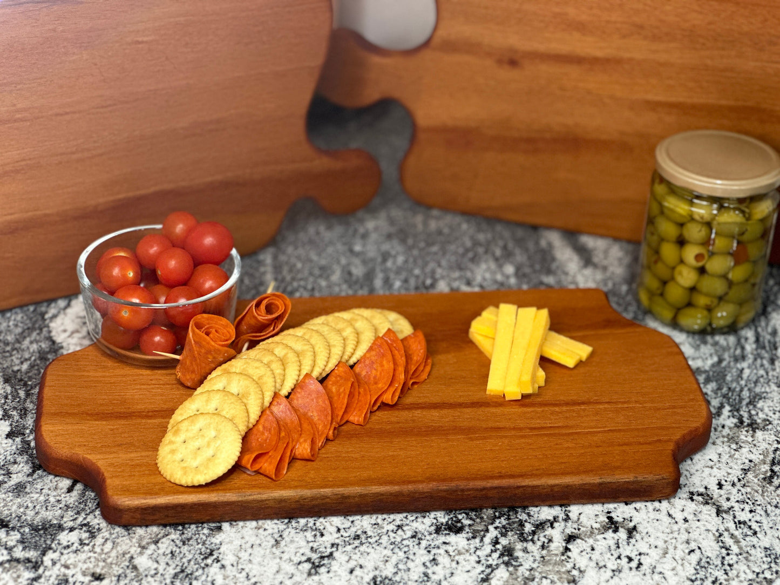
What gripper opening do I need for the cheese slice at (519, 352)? It measures about 0.4 in.
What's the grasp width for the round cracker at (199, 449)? About 1.9 in across.
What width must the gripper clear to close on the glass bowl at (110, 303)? Something like 3.6 in.
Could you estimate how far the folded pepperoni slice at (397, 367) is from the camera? Maybe 29.9 in.
